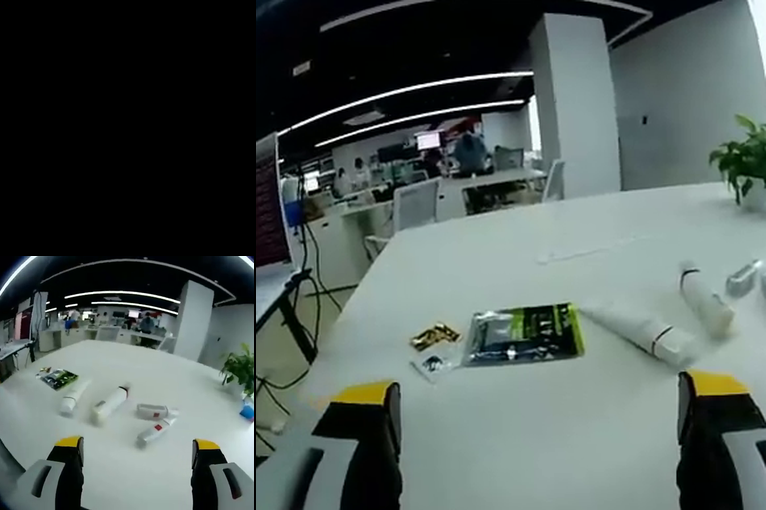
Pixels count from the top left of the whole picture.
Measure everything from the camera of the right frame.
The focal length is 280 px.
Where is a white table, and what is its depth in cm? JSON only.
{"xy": [547, 488], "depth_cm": 17.2}
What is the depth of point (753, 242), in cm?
56.1
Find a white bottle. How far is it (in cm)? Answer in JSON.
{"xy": [705, 302], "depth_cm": 33.5}
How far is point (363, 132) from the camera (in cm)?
463.0
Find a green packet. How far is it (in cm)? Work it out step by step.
Position in the image: (521, 331)
Opposite edges: (466, 341), (579, 330)
Size in pixels = sqrt((579 - 466)**2 + (341 - 330)**2) = 114 px
Actual size ~ 16.1 cm
Distance = focal length * actual size / size in pixels = 280 * 16.1 / 114 = 39.5 cm
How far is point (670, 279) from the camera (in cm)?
47.6
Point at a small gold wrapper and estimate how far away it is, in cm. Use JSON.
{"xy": [427, 335], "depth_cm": 39.3}
